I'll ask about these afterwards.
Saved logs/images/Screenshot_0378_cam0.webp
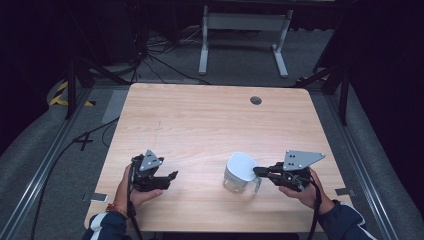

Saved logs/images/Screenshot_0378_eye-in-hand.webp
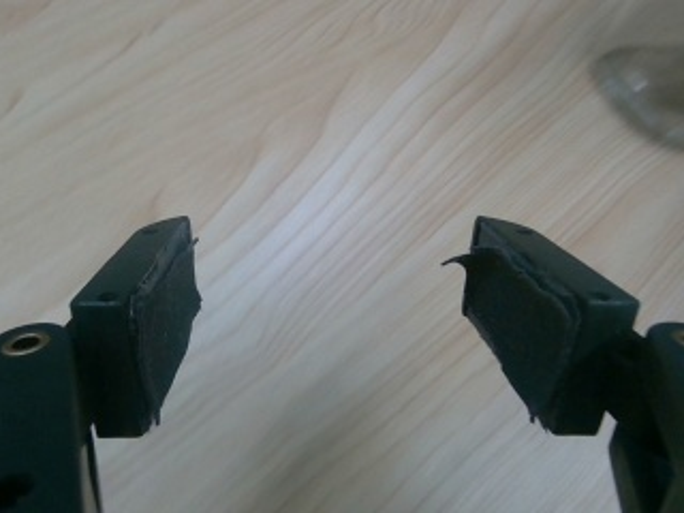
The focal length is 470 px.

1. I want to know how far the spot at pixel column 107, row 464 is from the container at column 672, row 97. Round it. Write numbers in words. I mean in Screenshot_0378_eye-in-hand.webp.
twenty-nine centimetres
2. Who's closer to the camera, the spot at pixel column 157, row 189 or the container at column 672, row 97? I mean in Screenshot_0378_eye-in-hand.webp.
the spot at pixel column 157, row 189
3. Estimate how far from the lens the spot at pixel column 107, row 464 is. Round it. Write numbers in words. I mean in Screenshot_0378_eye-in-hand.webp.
thirteen centimetres
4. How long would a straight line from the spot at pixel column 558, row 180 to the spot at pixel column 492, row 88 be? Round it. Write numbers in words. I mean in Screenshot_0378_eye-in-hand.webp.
six centimetres
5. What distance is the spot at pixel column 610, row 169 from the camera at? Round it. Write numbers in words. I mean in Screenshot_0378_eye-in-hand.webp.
twenty-one centimetres
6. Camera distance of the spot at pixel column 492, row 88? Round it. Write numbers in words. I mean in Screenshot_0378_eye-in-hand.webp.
twenty-four centimetres
